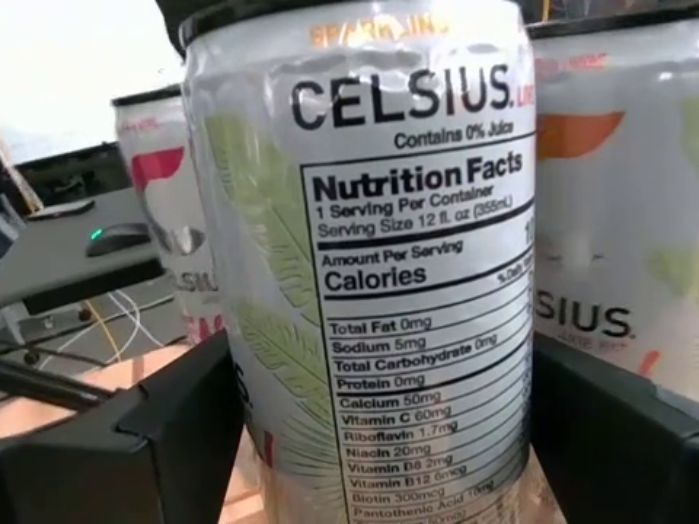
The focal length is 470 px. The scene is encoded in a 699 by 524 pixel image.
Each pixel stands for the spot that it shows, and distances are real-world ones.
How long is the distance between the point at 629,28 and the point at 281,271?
0.076m

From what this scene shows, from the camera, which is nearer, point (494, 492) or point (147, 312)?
point (494, 492)

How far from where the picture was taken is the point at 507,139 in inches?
2.53

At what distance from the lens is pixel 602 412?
0.073 m

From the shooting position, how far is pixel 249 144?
0.062m

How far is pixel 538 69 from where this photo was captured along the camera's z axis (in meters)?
0.093

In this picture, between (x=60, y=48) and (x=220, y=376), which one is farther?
(x=60, y=48)

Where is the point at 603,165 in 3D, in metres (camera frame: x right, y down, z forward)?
(0.048, -0.018, 0.090)

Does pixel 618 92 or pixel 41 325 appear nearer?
pixel 618 92

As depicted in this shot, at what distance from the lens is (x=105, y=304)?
267.7 centimetres

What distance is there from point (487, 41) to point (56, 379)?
48.3 centimetres

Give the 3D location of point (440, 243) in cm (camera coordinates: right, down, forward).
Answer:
(1.2, -0.2, 6.3)

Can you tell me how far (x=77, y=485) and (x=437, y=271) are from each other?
1.87 inches

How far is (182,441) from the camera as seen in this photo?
6.8 centimetres

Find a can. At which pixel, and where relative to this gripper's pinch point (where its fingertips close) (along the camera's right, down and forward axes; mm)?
(373,264), offset (-6, -18, -46)

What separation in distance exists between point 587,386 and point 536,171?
4.7cm

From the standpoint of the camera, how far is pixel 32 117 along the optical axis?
2.503 metres

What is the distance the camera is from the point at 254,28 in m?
0.060
